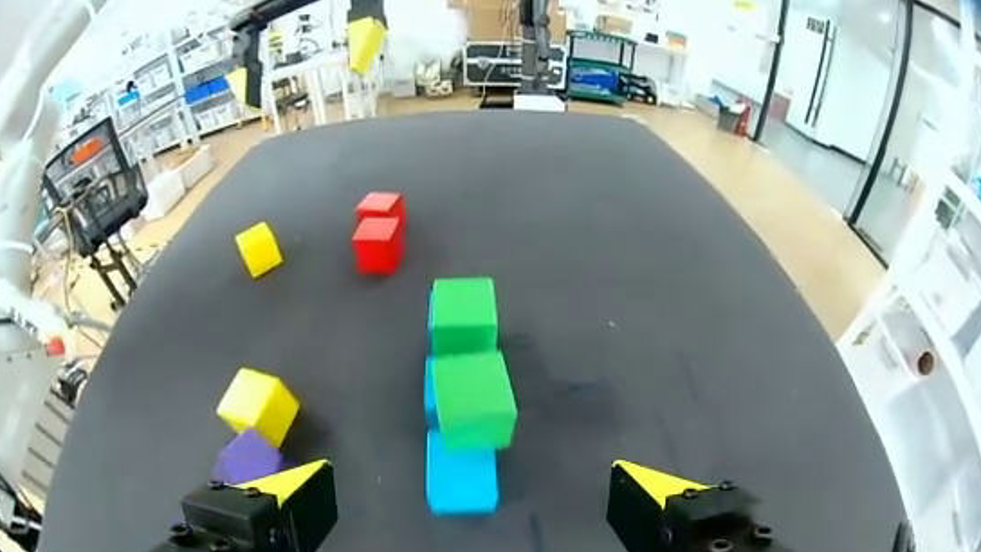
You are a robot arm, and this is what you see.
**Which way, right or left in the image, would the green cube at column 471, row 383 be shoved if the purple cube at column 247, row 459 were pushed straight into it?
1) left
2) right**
2

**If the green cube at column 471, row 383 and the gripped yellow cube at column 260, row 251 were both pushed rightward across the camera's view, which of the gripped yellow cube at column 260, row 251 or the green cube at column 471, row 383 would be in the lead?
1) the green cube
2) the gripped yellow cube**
1

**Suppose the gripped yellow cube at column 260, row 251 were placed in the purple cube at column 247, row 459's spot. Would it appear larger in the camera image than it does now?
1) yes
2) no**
1

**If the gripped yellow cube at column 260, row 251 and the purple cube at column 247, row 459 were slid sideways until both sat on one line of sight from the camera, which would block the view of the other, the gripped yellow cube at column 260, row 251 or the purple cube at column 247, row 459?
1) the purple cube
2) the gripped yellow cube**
1

